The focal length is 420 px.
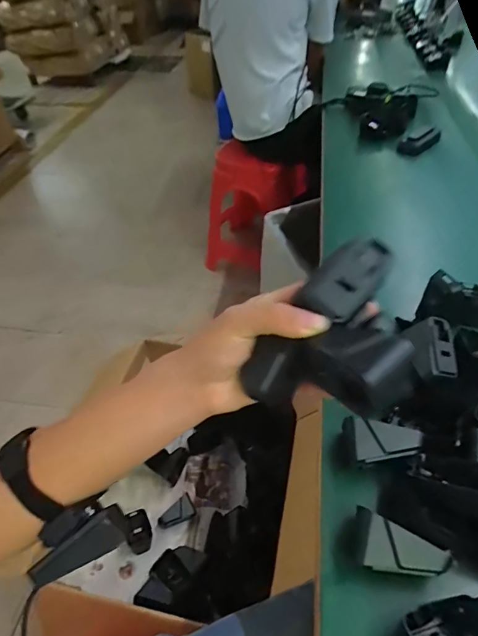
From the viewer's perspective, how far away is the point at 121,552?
728mm

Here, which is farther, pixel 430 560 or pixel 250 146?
pixel 250 146

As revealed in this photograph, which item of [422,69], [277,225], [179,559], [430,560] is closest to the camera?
[430,560]

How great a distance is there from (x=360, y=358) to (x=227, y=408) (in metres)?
0.111

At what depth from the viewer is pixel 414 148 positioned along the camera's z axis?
0.878 metres

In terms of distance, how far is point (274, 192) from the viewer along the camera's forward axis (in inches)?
65.16

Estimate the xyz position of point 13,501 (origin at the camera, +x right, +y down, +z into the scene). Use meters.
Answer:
(-0.168, 0.137, 0.311)

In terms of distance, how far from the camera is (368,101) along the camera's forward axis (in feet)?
3.423

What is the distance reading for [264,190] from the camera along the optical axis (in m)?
1.665

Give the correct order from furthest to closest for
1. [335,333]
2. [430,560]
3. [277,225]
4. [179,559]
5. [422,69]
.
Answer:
[422,69]
[277,225]
[179,559]
[430,560]
[335,333]

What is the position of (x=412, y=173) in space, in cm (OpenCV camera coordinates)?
(36.2, -30.2, 87.2)

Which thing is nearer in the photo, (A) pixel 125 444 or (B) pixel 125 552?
(A) pixel 125 444

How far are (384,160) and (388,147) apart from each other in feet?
0.108

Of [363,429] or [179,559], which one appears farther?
[179,559]

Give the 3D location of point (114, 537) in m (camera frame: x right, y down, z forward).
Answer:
(-0.092, 0.163, 0.310)

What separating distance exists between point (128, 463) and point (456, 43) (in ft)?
6.028

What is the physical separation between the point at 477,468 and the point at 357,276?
20.6cm

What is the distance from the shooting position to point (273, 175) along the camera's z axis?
1.596 meters

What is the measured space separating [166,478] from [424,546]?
612mm

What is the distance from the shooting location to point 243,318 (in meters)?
0.283

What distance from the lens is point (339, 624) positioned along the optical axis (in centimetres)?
31.1

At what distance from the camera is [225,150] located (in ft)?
5.330

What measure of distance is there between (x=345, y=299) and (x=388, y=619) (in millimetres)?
240
